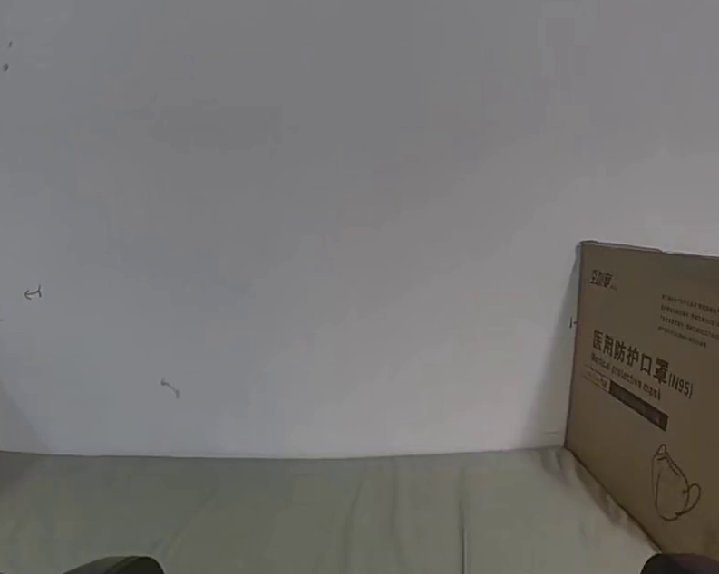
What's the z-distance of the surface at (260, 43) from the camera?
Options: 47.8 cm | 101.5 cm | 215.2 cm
101.5 cm
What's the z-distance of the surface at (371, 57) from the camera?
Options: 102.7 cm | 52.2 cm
102.7 cm
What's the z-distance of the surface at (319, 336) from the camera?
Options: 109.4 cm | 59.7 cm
109.4 cm
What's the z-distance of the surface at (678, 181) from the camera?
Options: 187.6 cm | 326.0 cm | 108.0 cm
108.0 cm
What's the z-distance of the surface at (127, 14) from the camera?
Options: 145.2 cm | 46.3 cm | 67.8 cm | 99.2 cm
99.2 cm
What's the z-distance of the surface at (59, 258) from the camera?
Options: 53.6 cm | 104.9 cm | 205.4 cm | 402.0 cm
104.9 cm
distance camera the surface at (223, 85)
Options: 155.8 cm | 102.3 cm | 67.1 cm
102.3 cm
